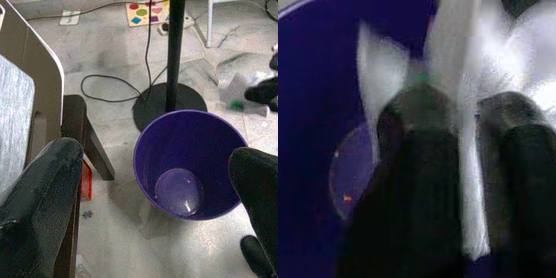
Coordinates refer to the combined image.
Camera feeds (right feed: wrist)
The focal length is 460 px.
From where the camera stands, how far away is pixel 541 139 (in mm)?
73

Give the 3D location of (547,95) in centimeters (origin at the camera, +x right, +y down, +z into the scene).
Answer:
(3.3, -1.1, 11.7)

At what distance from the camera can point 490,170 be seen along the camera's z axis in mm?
77

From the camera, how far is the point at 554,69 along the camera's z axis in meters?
0.113

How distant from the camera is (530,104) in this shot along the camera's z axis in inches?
3.72

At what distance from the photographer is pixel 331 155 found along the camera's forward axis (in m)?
0.635

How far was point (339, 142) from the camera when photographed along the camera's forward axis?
2.111 feet

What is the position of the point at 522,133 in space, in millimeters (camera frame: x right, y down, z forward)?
(17, -1, 75)

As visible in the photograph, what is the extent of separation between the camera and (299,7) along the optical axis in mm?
359

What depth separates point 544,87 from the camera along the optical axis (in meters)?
0.115

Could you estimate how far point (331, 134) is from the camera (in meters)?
0.608
